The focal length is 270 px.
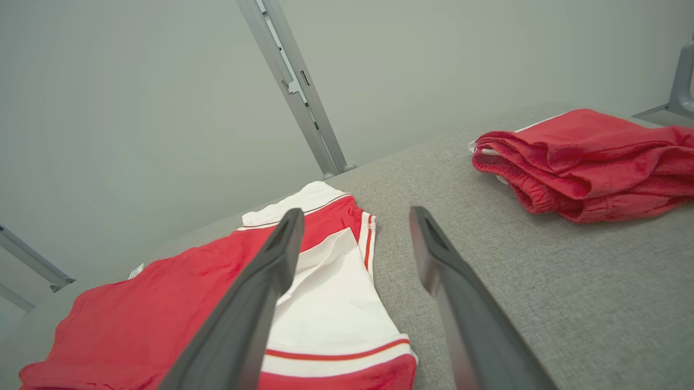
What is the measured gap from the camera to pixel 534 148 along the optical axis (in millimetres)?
208

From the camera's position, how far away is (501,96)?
67.8cm

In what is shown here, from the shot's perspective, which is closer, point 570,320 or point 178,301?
point 570,320

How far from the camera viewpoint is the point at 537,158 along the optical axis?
20.5 cm

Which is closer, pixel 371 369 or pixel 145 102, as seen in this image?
pixel 371 369

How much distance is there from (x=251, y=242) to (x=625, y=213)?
34.7 centimetres

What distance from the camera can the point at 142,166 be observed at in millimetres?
699

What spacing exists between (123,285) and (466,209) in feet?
1.51

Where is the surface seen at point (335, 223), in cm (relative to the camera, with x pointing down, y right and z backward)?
(3.4, -1.3, -29.6)

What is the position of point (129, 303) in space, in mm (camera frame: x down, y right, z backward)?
(137, -271, -323)

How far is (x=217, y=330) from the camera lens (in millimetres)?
60

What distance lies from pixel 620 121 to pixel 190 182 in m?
0.85

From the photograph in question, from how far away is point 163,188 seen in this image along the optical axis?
733 millimetres

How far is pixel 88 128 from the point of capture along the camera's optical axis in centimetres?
63.7

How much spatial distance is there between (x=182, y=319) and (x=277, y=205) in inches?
8.00

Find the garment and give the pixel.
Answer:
[163, 303]

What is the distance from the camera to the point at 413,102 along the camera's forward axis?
2.199 ft

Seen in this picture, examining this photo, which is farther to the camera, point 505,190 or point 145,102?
point 145,102
